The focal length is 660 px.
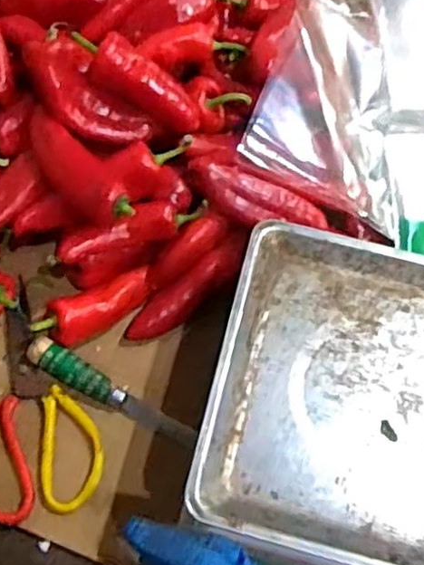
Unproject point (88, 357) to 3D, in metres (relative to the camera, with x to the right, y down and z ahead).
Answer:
(-0.117, 0.070, 0.626)

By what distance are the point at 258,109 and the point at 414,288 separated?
219mm

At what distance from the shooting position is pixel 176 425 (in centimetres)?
59.9

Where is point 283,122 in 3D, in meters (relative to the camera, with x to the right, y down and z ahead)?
(0.067, -0.152, 0.627)

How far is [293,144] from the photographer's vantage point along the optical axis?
2.063ft

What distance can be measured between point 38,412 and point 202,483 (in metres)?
0.201

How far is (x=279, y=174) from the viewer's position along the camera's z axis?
2.049 ft

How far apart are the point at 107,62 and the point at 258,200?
181 millimetres

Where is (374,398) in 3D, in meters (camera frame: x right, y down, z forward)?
(0.123, 0.088, 0.509)

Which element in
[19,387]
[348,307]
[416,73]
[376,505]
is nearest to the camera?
[376,505]

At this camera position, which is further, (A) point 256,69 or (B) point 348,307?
(A) point 256,69

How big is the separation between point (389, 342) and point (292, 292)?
0.280 feet

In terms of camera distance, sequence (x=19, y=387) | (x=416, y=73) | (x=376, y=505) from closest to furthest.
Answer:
(x=376, y=505), (x=19, y=387), (x=416, y=73)

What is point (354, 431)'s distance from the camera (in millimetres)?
500

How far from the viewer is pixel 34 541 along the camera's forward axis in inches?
21.88

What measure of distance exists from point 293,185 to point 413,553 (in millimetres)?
330

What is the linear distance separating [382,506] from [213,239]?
0.888 ft

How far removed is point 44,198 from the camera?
594 millimetres

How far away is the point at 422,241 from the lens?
2.164ft

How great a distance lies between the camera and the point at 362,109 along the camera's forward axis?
0.657 metres

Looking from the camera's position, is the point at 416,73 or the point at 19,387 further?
the point at 416,73

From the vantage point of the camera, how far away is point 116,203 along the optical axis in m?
0.556

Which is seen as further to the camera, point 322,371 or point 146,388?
point 146,388
